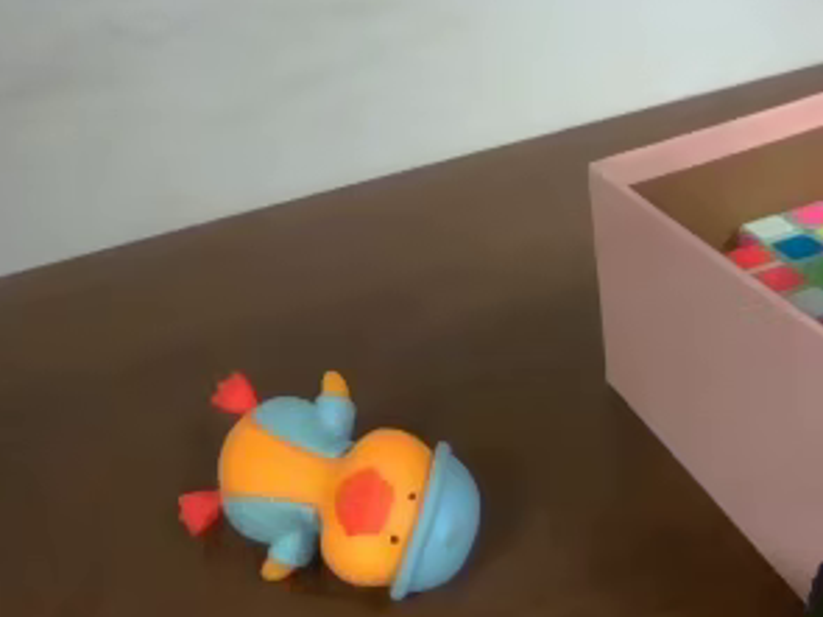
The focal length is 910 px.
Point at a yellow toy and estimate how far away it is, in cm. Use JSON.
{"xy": [369, 498], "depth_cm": 29.2}
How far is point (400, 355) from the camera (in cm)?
43.9
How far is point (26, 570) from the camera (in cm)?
36.1
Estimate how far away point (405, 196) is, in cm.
59.5
